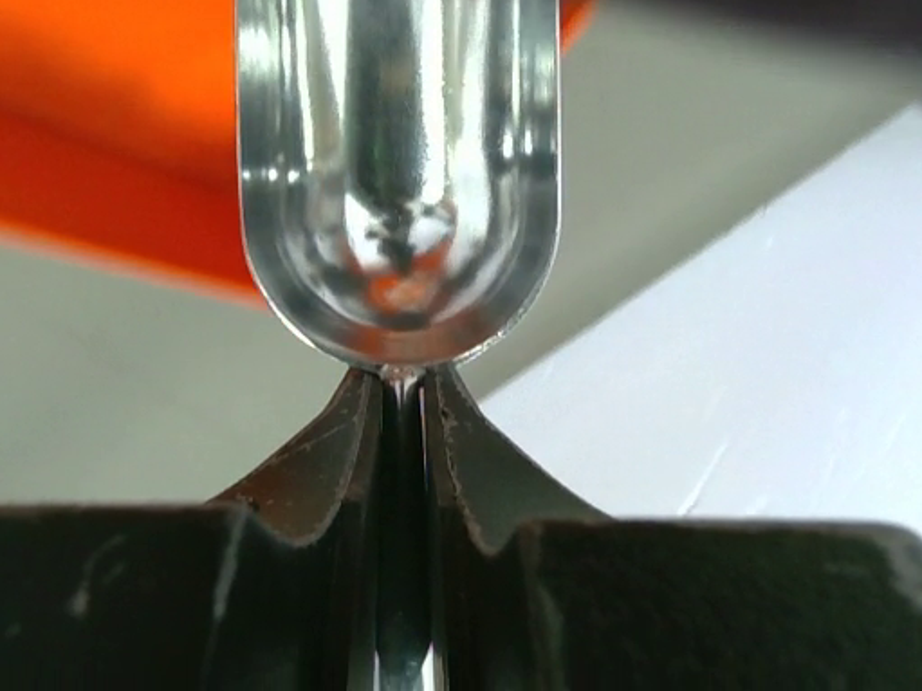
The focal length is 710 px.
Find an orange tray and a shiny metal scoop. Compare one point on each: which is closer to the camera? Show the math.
Orange tray: at (42, 60), depth ≈ 17.8 cm
Shiny metal scoop: at (399, 53), depth ≈ 12.6 cm
Comparison: 12.6 < 17.8
Closer to the camera: shiny metal scoop
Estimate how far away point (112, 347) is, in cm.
26.6
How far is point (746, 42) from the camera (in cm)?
33.1
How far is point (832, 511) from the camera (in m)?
0.39
